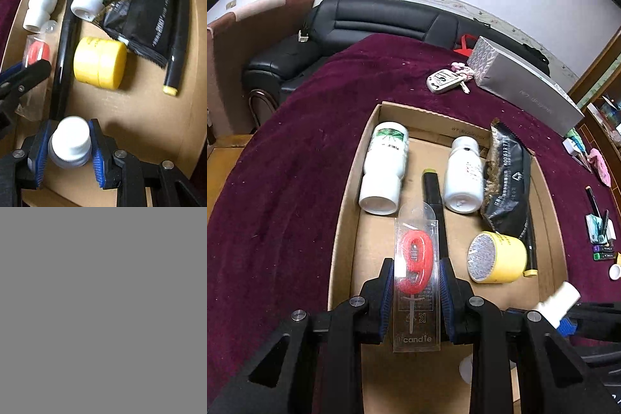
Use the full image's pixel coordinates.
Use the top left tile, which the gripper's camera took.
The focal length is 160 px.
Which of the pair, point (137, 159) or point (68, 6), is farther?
point (68, 6)

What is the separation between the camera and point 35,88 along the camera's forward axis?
14.1cm

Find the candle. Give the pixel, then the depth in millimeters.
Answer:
[38, 52], 139 millimeters

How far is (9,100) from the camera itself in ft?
0.293

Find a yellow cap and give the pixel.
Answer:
[170, 90]

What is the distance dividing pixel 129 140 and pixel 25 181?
98 mm

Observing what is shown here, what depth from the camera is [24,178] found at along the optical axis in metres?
0.062

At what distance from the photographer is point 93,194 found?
152 mm

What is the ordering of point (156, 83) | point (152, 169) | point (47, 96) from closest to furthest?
point (152, 169), point (156, 83), point (47, 96)

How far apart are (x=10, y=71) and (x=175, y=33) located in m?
0.157

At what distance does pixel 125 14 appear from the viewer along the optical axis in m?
0.114

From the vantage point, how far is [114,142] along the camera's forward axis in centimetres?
9.5

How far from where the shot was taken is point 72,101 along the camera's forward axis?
16.0 cm

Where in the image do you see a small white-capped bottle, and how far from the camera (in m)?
(71, 139), 0.094 m

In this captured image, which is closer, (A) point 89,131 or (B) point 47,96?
(A) point 89,131

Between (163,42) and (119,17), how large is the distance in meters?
0.041

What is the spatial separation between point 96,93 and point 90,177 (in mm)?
87

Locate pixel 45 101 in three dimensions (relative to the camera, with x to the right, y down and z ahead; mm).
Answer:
(-62, -2, 164)

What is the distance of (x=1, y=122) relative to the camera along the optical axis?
0.254 ft

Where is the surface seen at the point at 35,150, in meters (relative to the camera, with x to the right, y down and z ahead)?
(-0.036, 0.026, 0.078)
